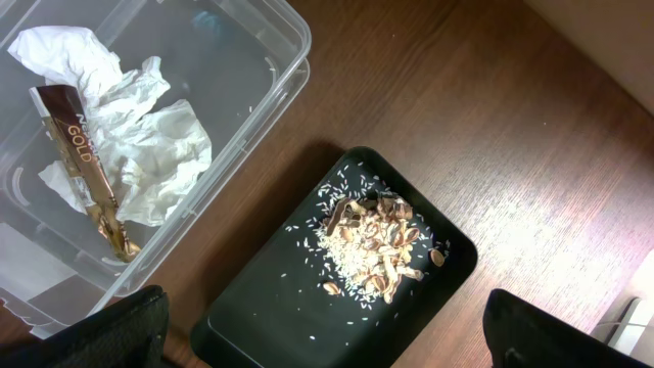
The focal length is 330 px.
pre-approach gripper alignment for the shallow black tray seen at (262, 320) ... 7.0 centimeters left / 22.1 centimeters down
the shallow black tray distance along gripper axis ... 19.9 centimeters
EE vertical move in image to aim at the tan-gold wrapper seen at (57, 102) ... up
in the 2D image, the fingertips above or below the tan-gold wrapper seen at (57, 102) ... below
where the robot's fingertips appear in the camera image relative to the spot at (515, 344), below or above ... above
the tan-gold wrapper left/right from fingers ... 22.6 centimeters left
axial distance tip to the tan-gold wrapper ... 20.7 centimeters
